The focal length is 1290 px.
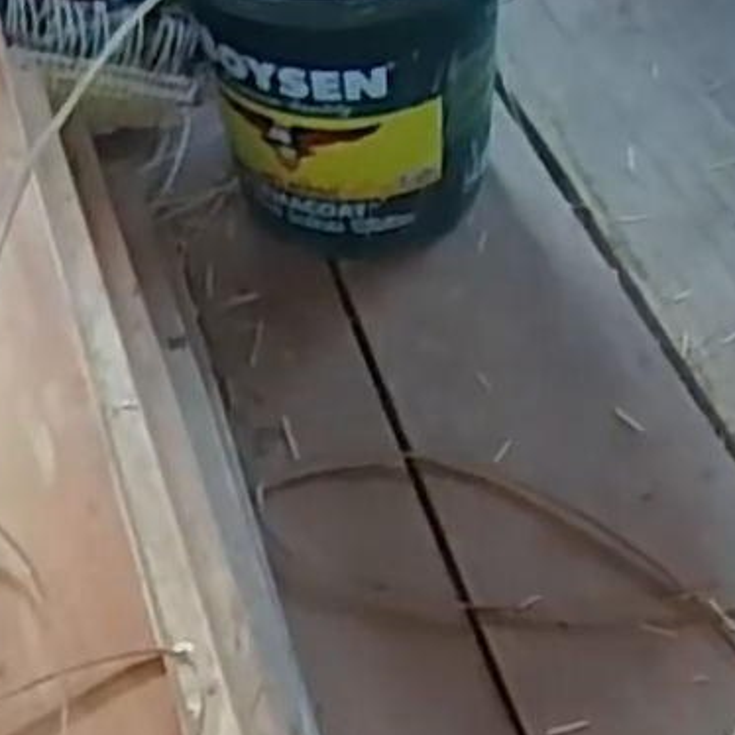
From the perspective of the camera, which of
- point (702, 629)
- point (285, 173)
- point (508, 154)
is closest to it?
point (702, 629)

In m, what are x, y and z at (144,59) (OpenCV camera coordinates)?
(-0.248, -0.343, 1.452)

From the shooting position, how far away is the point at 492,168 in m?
1.362

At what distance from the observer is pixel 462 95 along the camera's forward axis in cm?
117.9

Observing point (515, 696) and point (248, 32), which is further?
point (248, 32)

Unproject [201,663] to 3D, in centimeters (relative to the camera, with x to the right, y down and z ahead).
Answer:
(-9.2, 16.4, 72.6)

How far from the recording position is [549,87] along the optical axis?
1.494m

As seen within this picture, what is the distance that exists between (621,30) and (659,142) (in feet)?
0.650

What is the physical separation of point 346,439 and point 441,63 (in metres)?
0.343

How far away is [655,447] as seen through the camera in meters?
1.116

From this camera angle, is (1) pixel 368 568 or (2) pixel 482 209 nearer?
(1) pixel 368 568

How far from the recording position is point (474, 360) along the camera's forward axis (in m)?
1.193

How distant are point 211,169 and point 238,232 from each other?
0.130 metres

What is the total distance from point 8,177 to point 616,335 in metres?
0.576

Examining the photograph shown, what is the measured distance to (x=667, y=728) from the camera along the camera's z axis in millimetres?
941

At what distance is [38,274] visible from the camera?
84.1cm

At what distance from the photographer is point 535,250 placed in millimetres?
1283

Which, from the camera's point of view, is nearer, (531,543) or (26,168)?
(26,168)

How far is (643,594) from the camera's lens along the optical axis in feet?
3.347

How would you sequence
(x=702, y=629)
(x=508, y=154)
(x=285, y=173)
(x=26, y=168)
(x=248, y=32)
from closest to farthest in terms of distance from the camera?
1. (x=26, y=168)
2. (x=702, y=629)
3. (x=248, y=32)
4. (x=285, y=173)
5. (x=508, y=154)

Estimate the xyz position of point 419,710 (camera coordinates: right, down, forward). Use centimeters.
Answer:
(4.0, 26.3, 99.1)

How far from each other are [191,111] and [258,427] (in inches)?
18.42

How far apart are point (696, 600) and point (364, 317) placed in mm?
426
